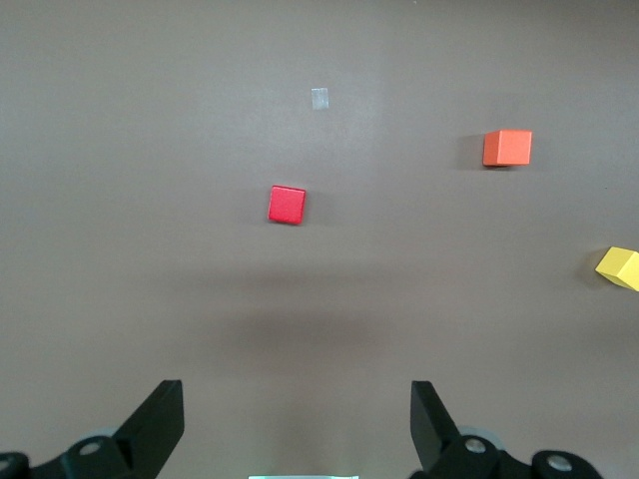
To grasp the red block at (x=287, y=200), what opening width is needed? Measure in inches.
2.0 inches, roughly.
